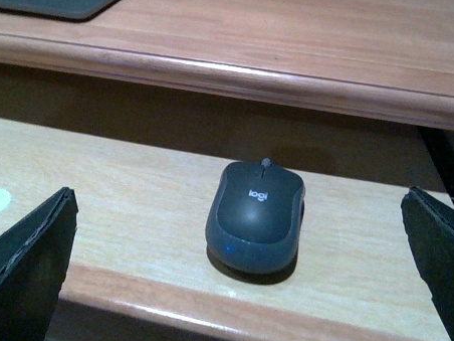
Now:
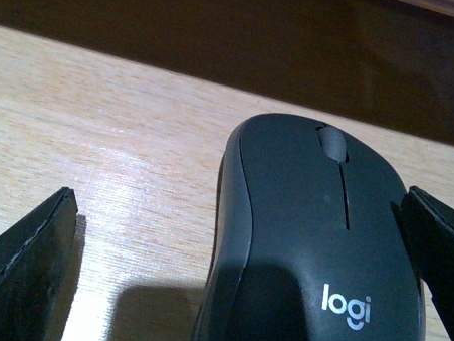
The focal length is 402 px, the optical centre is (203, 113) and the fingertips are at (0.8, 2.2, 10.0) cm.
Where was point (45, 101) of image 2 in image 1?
[144, 166]
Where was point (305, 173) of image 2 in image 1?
[250, 169]
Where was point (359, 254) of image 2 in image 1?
[266, 185]
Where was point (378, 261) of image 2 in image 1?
[274, 186]
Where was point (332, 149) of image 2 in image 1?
[264, 162]
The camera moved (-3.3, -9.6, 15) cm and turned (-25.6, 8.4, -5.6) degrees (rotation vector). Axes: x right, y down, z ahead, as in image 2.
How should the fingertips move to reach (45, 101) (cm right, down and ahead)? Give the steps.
Match in image 1: (144, 166)
Lens distortion: small
With the camera's turn undone = (144, 166) rotated by (25.6, -8.4, 5.6) degrees = (81, -30)
Parallax in y = -30 - 101 = -131 px
Pixels from centre = -30 - 113 = -143 px
Depth = (focal length * move down - pixels from centre * move ahead) / parallax = (402 * (-9.6) - (-143) * 15) / (-131) = (-3859.2 - (-2145)) / (-131) = -1714.2 / (-131) = 13.1 cm
Right of the camera = (x - centre x) * depth / focal length = (45 - 203) * 13.1 / 402 = -5.1 cm
Down from the camera = (y - centre y) * depth / focal length = (101 - 113) * 13.1 / 402 = -0.4 cm
From the fingertips = (right, down, depth) - fingertips = (-5.1, -0.4, 13.1) - (0.8, 2.2, 10.0) = (-5.9, -2.6, 3.1) cm
Would closing now pinch that exact spot? no
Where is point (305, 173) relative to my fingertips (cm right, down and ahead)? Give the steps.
Match in image 1: (250, 169)
Lens distortion: small
With the camera's turn undone = (250, 169) rotated by (25.6, -8.4, 5.6) degrees = (194, -13)
Parallax in y = -13 - 173 = -186 px
Pixels from centre = -13 - 113 = -126 px
Depth = (focal length * move down - pixels from centre * move ahead) / parallax = (402 * (-9.6) - (-126) * 15) / (-186) = (-3859.2 - (-1890)) / (-186) = -1969.2 / (-186) = 10.6 cm
Right of the camera = (x - centre x) * depth / focal length = (305 - 203) * 10.6 / 402 = 2.7 cm
Down from the camera = (y - centre y) * depth / focal length = (173 - 113) * 10.6 / 402 = 1.6 cm
From the fingertips = (right, down, depth) - fingertips = (2.7, 1.6, 10.6) - (0.8, 2.2, 10.0) = (1.9, -0.6, 0.6) cm
Would closing now pinch that exact spot? maybe
